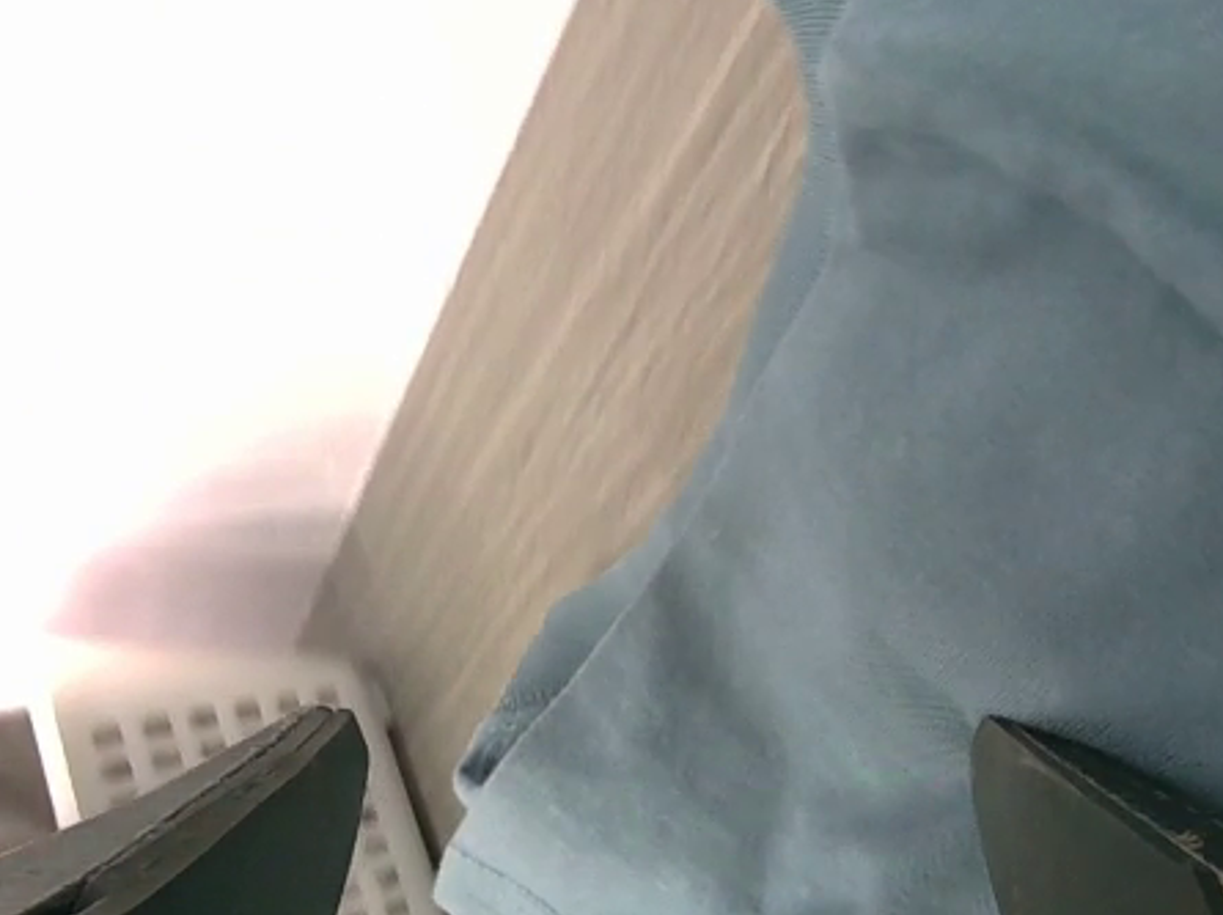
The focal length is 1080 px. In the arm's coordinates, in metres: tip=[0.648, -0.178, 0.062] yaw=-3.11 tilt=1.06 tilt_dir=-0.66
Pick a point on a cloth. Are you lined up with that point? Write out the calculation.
Cloth: pixel (1147, 432)
Spot straight below the gripper: (797, 692)
Error right in the image ≈ 0.048 m
Error up in the image ≈ 0.044 m
Image right, in the arm's axes = (cos(yaw), sin(yaw)) = (cos(-3.11), sin(-3.11)) = (-1.000, -0.032)
Image up, in the arm's axes = (-sin(yaw), cos(yaw)) = (0.032, -1.000)
Move = error right × image right + error up × image up = 0.048 × (-1.000, -0.032) + 0.044 × (0.032, -1.000) = (-0.047, -0.046) m
New position = tip + move = (0.648, -0.178) + (-0.047, -0.046) = (0.601, -0.224) m
Distance to move = √((-0.047)² + (-0.046)²) = 0.066 m
Lined up (within 0.02 m)? 0.066 ≥ 0.02, so no
